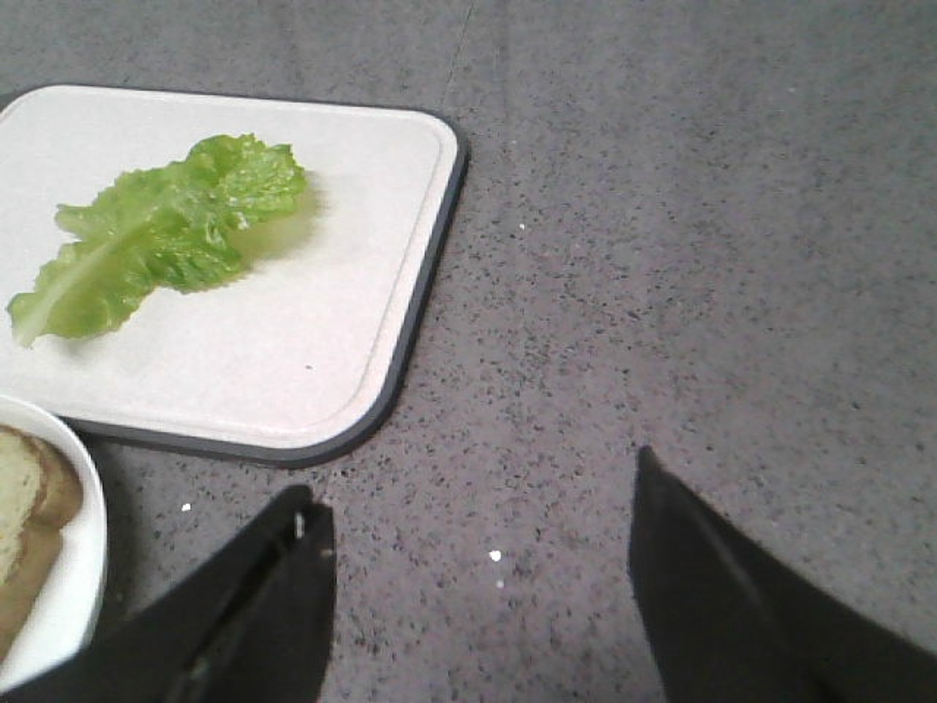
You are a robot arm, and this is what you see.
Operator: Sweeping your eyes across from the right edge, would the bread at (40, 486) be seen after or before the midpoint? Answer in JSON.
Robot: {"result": "after"}
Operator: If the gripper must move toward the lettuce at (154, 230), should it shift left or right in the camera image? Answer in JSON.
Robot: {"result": "left"}
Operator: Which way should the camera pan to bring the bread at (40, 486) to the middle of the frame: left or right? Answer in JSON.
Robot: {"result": "left"}
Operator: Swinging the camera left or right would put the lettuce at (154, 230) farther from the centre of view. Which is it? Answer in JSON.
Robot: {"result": "right"}
